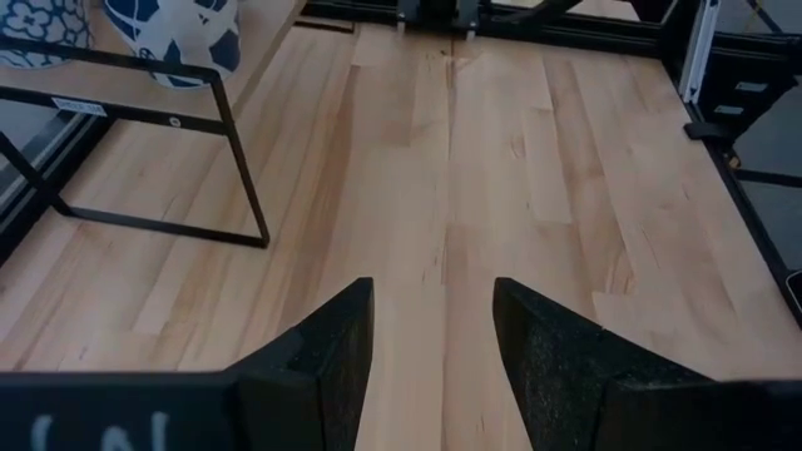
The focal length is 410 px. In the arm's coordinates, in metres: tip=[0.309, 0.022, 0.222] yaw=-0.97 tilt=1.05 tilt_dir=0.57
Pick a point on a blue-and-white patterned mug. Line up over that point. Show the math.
Blue-and-white patterned mug: pixel (173, 30)
Going straight down, the gripper lands: below the picture
Gap right in the picture ≈ -0.146 m
Gap up in the picture ≈ 0.186 m
Picture right, in the arm's axes = (cos(yaw), sin(yaw)) = (cos(-0.97), sin(-0.97)) = (0.565, -0.825)
Picture up, in the arm's axes = (-sin(yaw), cos(yaw)) = (0.825, 0.565)
Move = gap right × picture right + gap up × picture up = -0.146 × (0.565, -0.825) + 0.186 × (0.825, 0.565) = (0.071, 0.226) m
Goal = tip + move = (0.309, 0.022) + (0.071, 0.226) = (0.380, 0.248) m
Distance to move = √(0.071² + 0.226²) = 0.237 m
Lined up before the move (within 0.02 m)? 0.237 ≥ 0.02, so no
